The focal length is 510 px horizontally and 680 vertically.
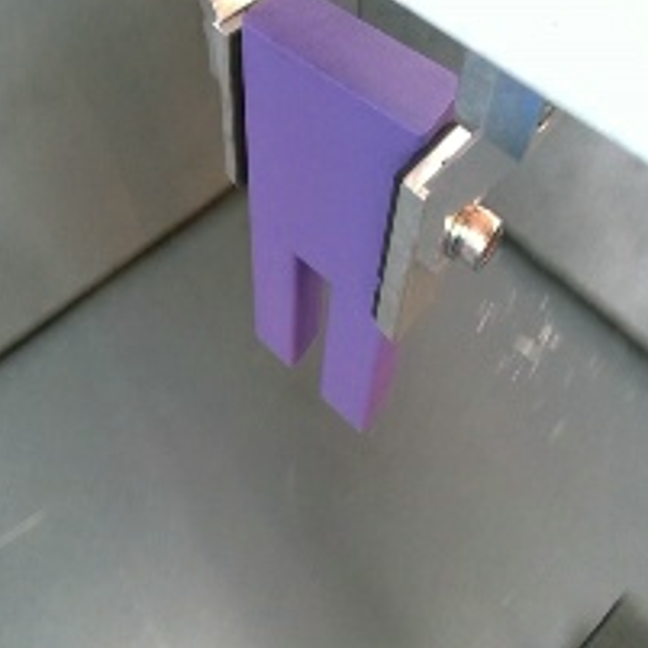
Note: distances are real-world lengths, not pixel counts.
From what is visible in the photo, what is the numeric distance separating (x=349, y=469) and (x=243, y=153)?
0.413 feet

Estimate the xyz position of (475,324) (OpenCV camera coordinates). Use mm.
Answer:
(83, 0, 283)

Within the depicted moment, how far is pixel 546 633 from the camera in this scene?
0.690ft

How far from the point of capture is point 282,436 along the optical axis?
24.2 centimetres

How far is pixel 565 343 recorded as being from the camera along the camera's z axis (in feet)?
0.924

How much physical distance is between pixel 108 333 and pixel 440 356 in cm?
17.6

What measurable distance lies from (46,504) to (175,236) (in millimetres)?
133

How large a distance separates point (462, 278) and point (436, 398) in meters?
0.066

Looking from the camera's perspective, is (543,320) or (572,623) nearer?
(572,623)

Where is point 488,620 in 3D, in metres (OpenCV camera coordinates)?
(0.068, 0.092, 0.211)

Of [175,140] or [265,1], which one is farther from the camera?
[175,140]

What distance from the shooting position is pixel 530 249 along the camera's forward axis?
0.300 metres

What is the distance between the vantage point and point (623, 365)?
10.92 inches

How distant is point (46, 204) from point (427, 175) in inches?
8.60

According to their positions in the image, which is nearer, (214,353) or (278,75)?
(278,75)

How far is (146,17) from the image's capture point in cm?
27.4

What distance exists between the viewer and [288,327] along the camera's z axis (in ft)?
0.625

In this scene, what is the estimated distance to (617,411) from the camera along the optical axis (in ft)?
0.866

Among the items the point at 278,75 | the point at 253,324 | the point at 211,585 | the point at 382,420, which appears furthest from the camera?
the point at 253,324

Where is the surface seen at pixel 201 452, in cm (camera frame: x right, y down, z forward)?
(-5.8, 4.6, 23.5)

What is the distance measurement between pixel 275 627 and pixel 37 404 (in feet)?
0.465

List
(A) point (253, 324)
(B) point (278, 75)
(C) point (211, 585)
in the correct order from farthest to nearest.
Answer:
(A) point (253, 324)
(C) point (211, 585)
(B) point (278, 75)

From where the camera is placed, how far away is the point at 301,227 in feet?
0.533
